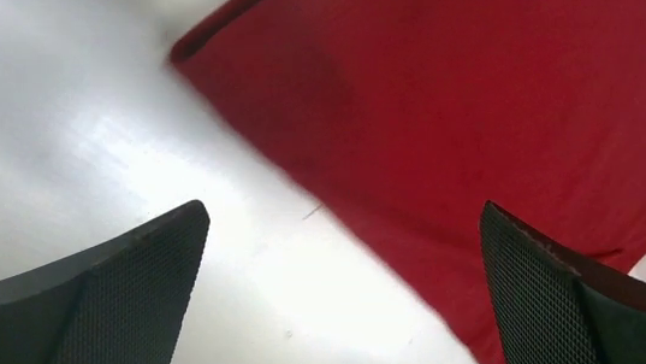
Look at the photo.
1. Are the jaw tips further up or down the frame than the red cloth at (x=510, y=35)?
down
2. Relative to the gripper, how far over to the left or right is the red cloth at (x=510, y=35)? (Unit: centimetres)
8.9 centimetres right
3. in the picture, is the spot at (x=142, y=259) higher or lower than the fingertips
lower
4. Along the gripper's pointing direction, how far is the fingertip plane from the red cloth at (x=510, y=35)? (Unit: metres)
0.138 metres
